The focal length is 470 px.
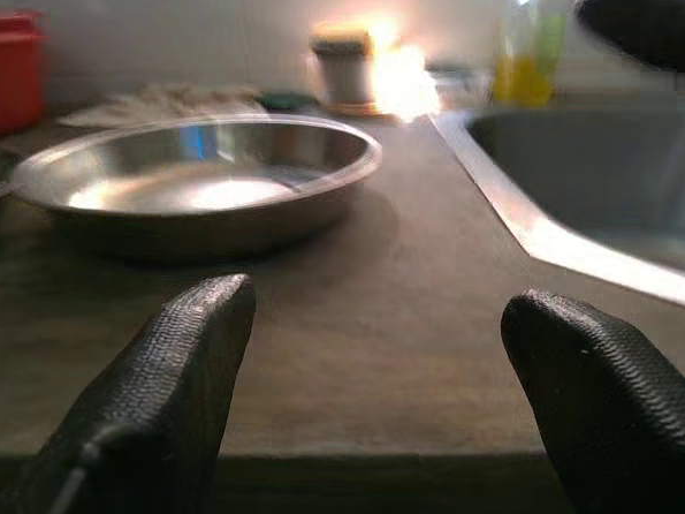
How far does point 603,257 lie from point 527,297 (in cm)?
12.3

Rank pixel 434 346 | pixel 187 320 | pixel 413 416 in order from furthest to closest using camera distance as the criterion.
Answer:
pixel 434 346 → pixel 413 416 → pixel 187 320

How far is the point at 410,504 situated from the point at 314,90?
497 mm

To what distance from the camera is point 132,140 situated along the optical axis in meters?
0.29

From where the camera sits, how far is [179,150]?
0.31 m

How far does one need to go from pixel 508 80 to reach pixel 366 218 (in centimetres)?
40.4

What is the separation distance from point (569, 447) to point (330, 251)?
148 mm

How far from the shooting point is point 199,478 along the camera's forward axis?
70 mm

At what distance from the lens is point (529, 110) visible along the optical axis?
0.54 meters

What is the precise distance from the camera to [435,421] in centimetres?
12.3

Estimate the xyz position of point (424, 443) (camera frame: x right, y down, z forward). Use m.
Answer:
(0.021, 0.047, 0.118)

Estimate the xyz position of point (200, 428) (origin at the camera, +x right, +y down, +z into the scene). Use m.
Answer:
(-0.021, 0.025, 0.069)

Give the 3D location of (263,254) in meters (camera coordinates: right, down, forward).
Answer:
(-0.036, -0.001, 0.213)

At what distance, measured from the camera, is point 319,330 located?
0.527 ft

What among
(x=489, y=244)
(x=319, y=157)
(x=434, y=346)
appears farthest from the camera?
(x=319, y=157)

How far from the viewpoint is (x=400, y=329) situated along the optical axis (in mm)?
159

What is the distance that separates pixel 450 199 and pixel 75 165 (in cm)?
21.0

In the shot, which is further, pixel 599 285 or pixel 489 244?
pixel 489 244

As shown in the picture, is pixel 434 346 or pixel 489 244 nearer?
pixel 434 346

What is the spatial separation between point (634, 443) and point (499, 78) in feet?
1.91

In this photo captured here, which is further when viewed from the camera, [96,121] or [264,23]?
[264,23]

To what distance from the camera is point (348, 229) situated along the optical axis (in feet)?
0.77

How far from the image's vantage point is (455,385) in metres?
0.13
